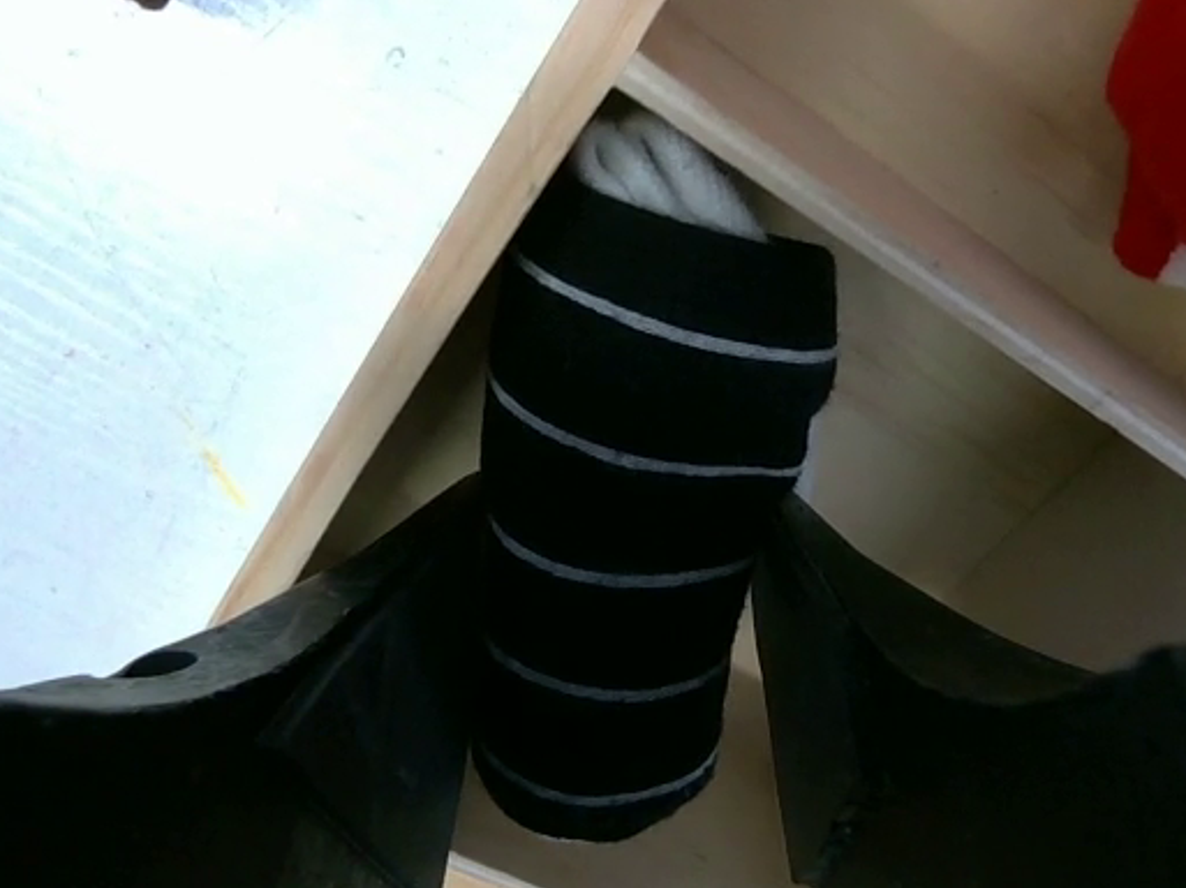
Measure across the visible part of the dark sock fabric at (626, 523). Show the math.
Actual size ≈ 3.6 cm
Endpoints: (485, 480), (750, 561)
Apparent size = √((750 - 485)² + (561 - 480)²) = 277 px
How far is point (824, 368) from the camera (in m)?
0.11
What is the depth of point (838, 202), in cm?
8.7
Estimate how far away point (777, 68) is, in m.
0.12
